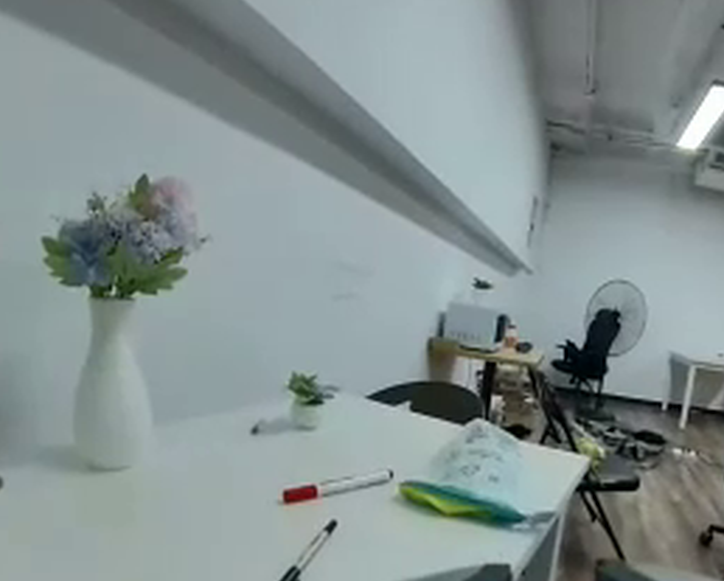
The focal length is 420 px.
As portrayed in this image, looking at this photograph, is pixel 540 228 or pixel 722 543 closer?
pixel 722 543

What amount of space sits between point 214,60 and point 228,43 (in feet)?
0.151

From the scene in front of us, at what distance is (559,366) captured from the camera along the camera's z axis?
4075mm

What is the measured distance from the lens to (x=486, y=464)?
0.484 metres

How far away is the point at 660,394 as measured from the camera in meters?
3.817

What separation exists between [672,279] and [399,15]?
4.287 m

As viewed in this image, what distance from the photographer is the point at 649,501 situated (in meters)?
1.789

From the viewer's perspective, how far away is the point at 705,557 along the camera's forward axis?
119.1 centimetres

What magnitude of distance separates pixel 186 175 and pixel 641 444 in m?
3.132

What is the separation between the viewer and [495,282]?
141.88 inches

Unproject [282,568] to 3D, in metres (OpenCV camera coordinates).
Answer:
(-0.085, 0.231, 0.342)

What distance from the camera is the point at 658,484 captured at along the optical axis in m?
1.996

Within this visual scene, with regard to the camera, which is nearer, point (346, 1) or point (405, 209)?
point (346, 1)

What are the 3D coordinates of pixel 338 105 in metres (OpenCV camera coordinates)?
(-0.085, -0.500, 1.201)

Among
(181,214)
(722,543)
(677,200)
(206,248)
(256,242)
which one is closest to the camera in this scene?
(181,214)

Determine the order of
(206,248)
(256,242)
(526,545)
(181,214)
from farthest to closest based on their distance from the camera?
1. (256,242)
2. (206,248)
3. (181,214)
4. (526,545)

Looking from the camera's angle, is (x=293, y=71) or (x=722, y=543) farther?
(x=722, y=543)

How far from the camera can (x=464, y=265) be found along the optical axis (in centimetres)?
275.3

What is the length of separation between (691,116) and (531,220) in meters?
1.789

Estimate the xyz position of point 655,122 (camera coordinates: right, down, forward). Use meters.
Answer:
(2.794, -1.892, 3.598)

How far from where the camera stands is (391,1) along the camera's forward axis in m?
1.183

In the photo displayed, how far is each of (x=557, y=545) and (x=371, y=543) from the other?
1.486ft

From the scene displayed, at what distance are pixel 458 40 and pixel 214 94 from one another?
46.44 inches
